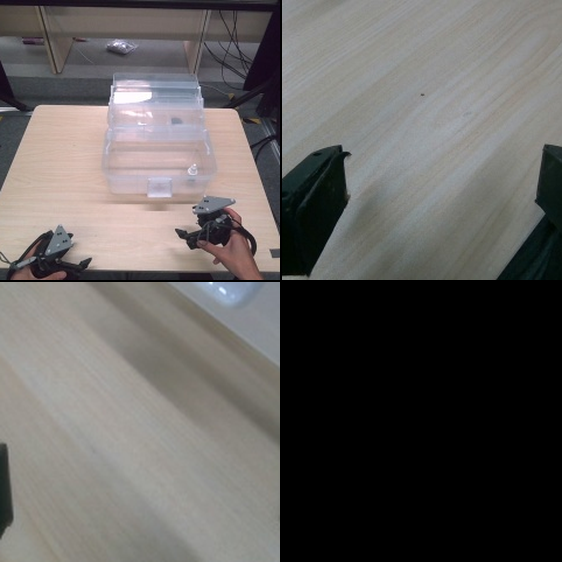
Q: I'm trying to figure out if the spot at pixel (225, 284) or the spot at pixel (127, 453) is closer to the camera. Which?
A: The spot at pixel (225, 284).
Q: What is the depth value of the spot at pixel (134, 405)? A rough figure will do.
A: 179mm.
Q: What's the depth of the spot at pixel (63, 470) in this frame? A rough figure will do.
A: 161mm.
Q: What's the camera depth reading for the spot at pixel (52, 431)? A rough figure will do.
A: 169mm.
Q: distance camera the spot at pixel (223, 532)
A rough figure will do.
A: 152mm.
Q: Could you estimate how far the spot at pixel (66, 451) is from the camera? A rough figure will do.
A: 165mm.
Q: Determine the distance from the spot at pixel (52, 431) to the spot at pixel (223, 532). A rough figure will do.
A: 87mm.
